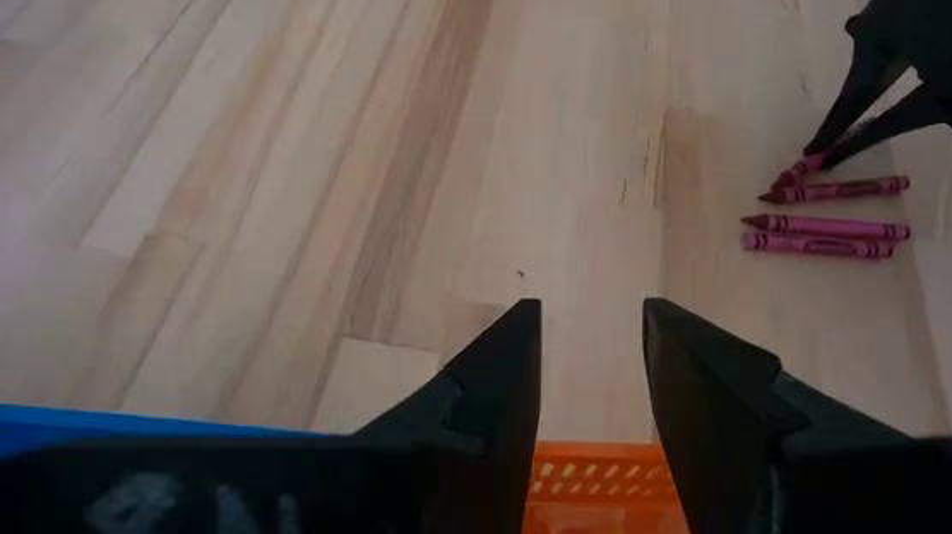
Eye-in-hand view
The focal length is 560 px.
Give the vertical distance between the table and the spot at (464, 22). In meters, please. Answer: 0.000 m.
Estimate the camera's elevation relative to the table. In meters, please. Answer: 0.235 m.
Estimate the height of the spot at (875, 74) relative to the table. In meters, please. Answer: 0.061 m.
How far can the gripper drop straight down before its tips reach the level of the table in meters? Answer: 0.132 m.
